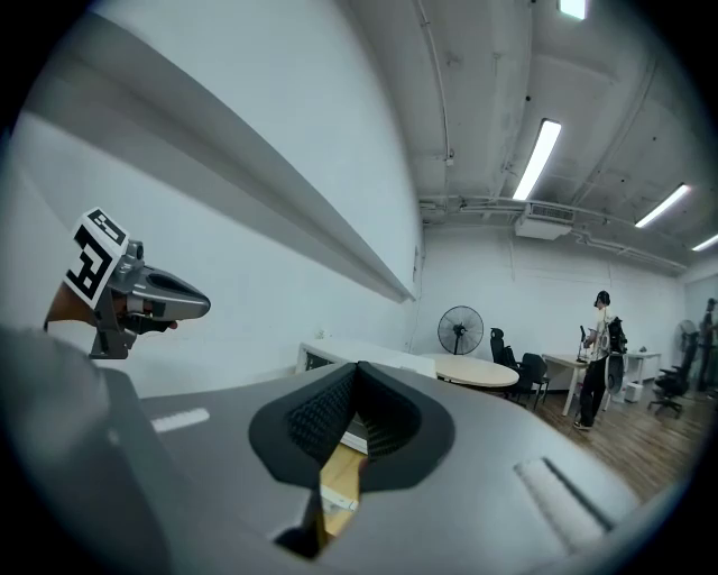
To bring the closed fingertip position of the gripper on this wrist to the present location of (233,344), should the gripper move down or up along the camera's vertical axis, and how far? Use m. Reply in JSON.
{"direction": "down", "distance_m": 0.143}

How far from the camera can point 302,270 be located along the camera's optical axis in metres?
0.70

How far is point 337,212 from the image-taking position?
0.61 m

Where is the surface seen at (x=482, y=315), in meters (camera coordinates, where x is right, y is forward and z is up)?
(2.100, 2.524, -0.582)

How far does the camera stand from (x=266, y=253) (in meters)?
0.53

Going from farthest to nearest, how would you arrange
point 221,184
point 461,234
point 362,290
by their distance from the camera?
point 461,234
point 362,290
point 221,184

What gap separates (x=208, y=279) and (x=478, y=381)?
159.0 cm

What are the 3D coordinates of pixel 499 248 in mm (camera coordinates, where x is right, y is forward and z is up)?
(2629, 2659, 609)

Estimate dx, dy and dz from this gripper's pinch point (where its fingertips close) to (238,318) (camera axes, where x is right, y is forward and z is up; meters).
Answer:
(-0.370, 0.349, -0.062)

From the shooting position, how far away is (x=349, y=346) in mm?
612

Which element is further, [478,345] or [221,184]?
[478,345]

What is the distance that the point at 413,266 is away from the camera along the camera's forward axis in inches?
93.27

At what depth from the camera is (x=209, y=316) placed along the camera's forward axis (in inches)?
14.68

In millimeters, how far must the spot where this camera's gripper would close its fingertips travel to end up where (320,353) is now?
441

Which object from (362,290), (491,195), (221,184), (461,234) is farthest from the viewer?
(461,234)

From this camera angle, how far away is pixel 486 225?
113.42 inches

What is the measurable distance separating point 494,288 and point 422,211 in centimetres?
189.8

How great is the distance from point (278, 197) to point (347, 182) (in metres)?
0.28

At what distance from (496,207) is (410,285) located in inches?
82.74

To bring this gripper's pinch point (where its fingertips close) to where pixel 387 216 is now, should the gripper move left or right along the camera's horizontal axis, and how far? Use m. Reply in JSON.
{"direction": "right", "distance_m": 0.199}

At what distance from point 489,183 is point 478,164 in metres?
0.44

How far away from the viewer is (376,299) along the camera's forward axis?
155.8cm

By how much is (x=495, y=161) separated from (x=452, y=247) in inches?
68.43

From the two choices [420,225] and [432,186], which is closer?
[432,186]

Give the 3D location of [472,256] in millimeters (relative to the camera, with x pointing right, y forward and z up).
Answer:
(2128, 2867, 463)

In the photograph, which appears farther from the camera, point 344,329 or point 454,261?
point 454,261

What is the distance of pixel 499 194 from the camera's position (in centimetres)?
206.5
